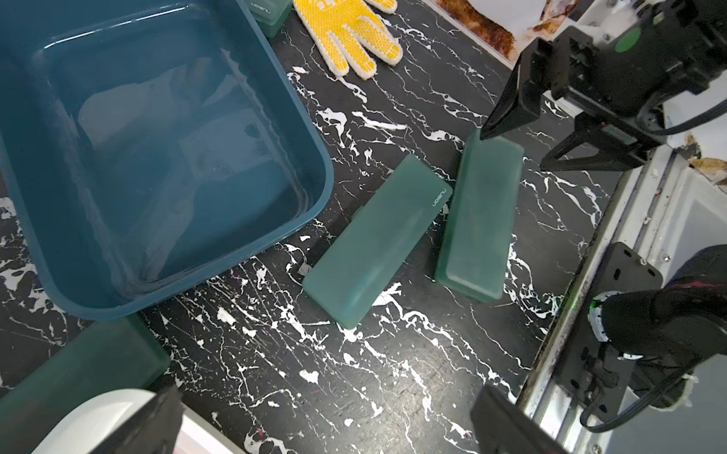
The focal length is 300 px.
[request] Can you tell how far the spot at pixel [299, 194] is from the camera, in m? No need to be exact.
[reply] 0.34 m.
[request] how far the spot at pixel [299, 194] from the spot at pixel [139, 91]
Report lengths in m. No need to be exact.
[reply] 0.22 m.
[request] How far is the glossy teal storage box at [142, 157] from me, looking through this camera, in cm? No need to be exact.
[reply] 31 cm.
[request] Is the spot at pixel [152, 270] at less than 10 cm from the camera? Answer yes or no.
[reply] No.
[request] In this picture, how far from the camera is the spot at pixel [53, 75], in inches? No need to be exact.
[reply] 12 in.
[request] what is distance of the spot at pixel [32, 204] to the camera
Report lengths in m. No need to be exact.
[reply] 0.22 m.
